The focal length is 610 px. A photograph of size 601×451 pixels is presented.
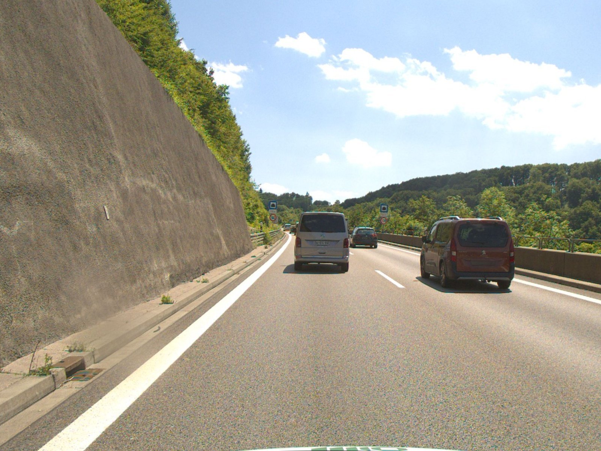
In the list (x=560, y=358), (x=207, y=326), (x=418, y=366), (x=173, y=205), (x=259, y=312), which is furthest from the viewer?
(x=173, y=205)

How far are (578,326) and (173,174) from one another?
10.4 meters

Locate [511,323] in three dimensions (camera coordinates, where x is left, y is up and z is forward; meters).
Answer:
(-3.45, -1.52, 9.78)

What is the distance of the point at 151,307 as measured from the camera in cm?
1031

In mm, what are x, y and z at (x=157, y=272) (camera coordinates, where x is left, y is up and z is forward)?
(2830, -888, 12162)

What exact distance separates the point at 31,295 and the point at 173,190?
9.03 metres

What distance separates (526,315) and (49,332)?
7916 millimetres

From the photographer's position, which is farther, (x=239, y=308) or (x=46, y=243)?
(x=239, y=308)

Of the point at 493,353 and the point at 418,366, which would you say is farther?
the point at 493,353

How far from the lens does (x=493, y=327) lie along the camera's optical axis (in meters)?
9.33

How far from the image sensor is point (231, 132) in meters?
72.4

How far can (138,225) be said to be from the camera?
38.3 ft

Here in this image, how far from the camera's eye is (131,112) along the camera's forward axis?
13.3 meters

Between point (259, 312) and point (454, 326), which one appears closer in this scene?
point (454, 326)

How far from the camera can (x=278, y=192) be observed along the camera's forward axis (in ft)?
210

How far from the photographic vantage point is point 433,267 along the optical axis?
695 inches

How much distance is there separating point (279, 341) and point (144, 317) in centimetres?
238

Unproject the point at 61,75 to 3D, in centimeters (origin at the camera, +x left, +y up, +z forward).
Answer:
(370, 222, 956)

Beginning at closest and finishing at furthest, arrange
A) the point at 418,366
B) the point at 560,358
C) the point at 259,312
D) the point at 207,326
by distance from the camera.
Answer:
1. the point at 418,366
2. the point at 560,358
3. the point at 207,326
4. the point at 259,312

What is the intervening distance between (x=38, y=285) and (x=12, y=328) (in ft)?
2.95

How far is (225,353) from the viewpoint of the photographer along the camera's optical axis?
23.9ft

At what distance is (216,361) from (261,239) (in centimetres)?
3241

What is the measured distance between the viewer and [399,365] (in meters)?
6.66
